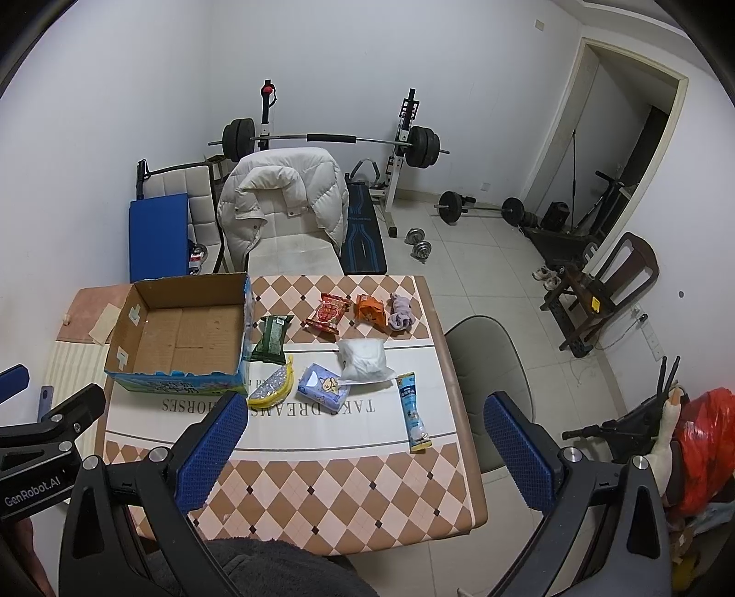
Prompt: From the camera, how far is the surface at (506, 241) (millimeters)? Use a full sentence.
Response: The camera sees the surface at (506, 241) at a depth of 2426 mm.

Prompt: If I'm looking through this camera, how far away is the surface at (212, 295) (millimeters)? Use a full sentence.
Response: Measured from the camera, the surface at (212, 295) is 716 mm away.

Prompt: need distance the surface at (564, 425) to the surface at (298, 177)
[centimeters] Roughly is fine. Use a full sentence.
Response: The actual distance between the surface at (564, 425) and the surface at (298, 177) is close to 213 cm.

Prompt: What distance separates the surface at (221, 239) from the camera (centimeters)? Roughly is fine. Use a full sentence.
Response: From the lens, the surface at (221, 239) is about 136 cm away.

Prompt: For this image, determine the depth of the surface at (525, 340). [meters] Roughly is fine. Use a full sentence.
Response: In camera coordinates, the surface at (525, 340) has a depth of 1.73 m.

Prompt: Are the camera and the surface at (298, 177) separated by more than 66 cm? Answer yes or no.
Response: Yes.

